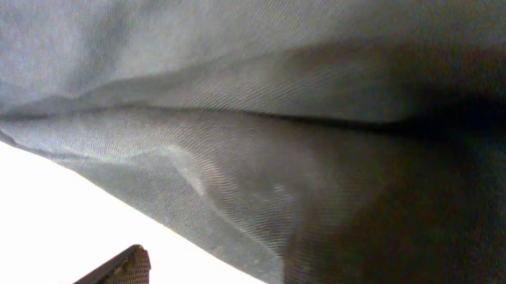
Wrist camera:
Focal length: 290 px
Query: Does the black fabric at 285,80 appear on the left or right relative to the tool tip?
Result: Right
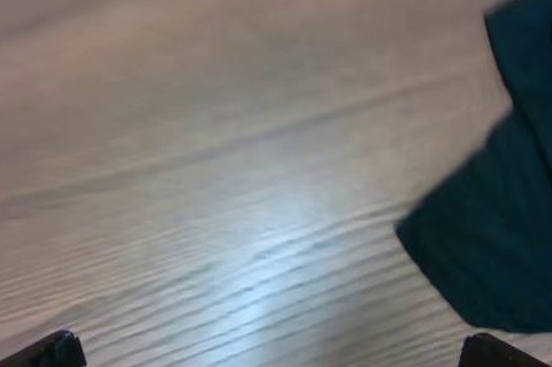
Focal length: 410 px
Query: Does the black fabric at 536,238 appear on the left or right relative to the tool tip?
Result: Right
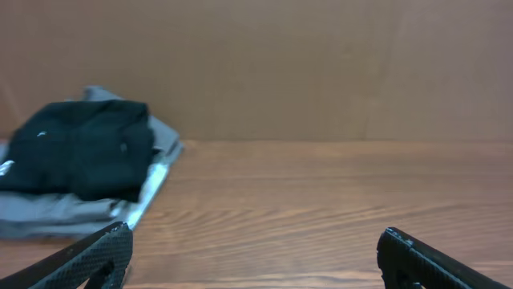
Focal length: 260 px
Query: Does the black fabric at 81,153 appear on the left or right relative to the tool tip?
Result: Left
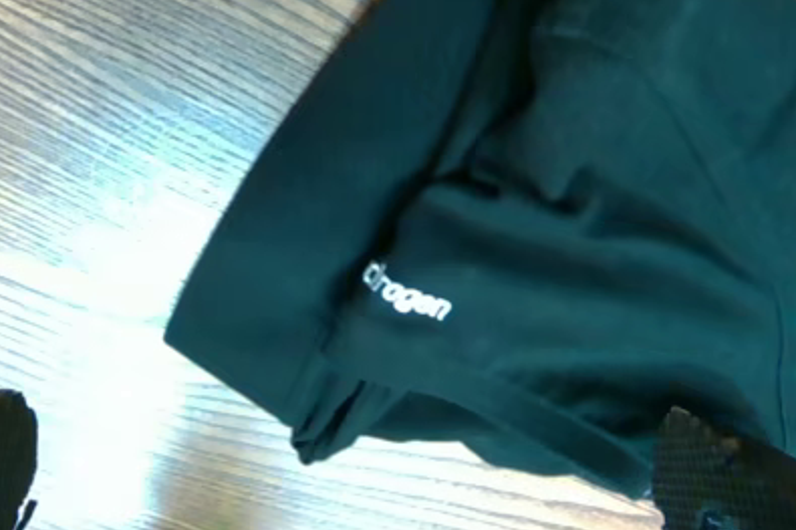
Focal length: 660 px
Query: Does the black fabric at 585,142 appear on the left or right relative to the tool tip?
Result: Right
